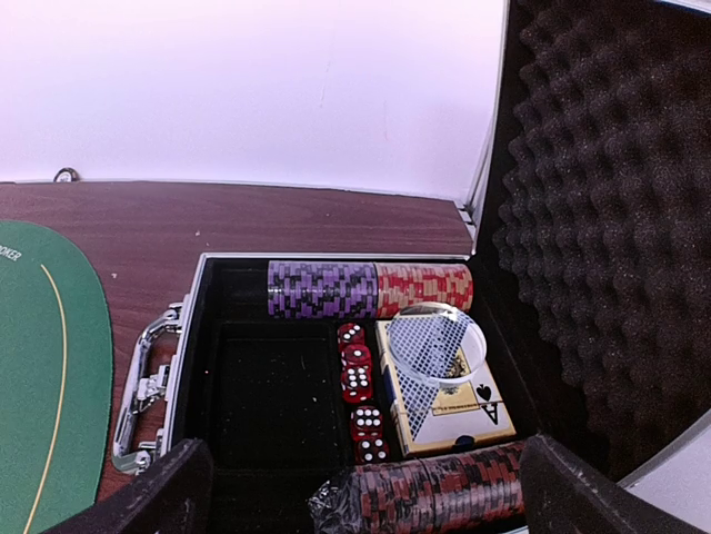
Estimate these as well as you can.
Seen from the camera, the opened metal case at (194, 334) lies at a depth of 199 mm.
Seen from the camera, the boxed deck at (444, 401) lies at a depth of 198 mm.
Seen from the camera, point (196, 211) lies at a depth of 350 mm.
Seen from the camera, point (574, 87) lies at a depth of 153 mm.
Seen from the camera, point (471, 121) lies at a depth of 391 mm.
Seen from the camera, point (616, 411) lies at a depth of 143 mm.
